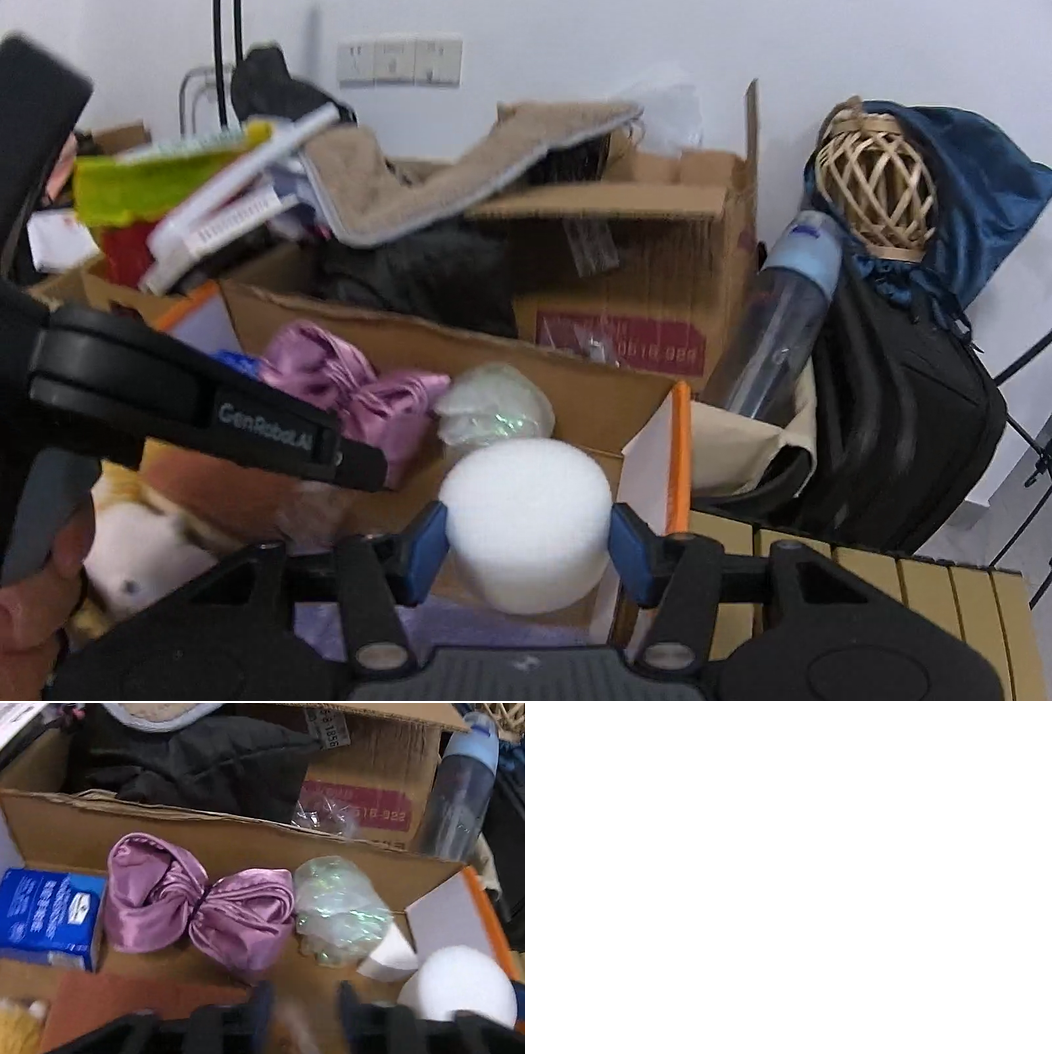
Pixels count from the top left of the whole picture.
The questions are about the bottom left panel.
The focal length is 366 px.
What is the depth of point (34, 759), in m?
0.18
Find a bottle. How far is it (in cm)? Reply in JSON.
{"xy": [464, 779], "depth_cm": 36.5}
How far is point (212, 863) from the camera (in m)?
0.21
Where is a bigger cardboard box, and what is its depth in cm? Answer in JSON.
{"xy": [377, 768], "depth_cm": 35.9}
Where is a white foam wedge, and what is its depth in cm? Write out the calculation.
Pixel: (389, 957)
Opposite edges: (377, 980), (408, 942)
Span in pixels = sqrt((408 - 377)^2 + (980 - 942)^2) = 49 px
True span ≈ 3.3 cm
Depth = focal length * true span / span in pixels = 366 * 3.3 / 49 = 24.6 cm
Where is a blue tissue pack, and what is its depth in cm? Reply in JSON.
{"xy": [42, 918], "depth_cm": 15.9}
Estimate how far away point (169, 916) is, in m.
0.17
